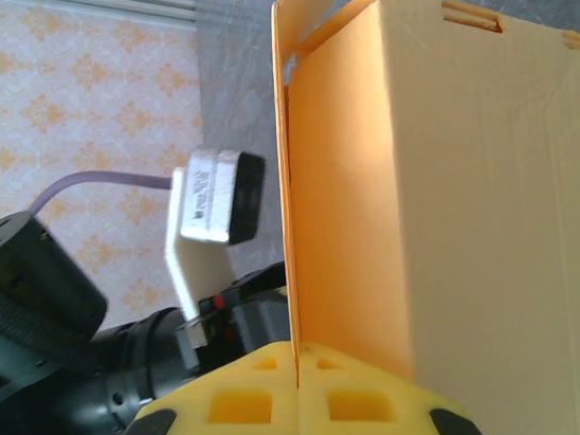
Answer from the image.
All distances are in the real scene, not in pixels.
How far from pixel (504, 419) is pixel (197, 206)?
around 130 millimeters
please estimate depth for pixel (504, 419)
around 96 millimeters
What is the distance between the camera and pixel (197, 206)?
around 176 millimeters
